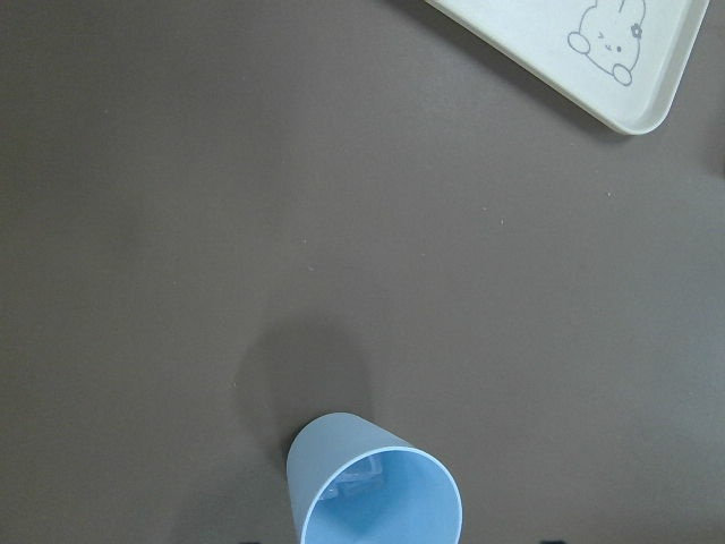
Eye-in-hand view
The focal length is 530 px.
- What's the camera's distance to the point at 407,23?
[A] 309 mm [B] 753 mm [C] 482 mm
- [A]
- What's the camera's distance to the point at 47,363?
[A] 257 mm [B] 465 mm [C] 840 mm
- [A]
- What's the camera's distance to the point at 70,262?
[A] 124 mm [B] 258 mm
- [B]
